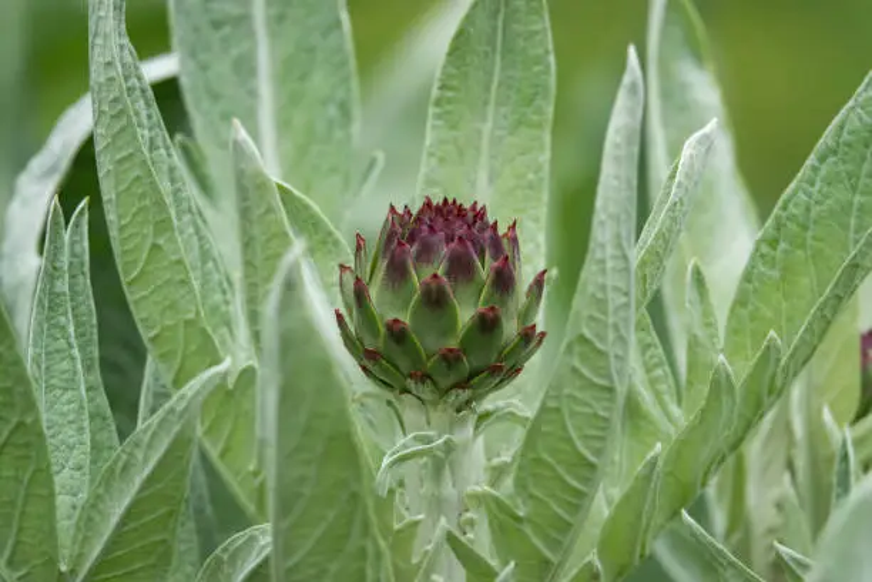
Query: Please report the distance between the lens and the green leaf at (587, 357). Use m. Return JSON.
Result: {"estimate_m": 0.558}
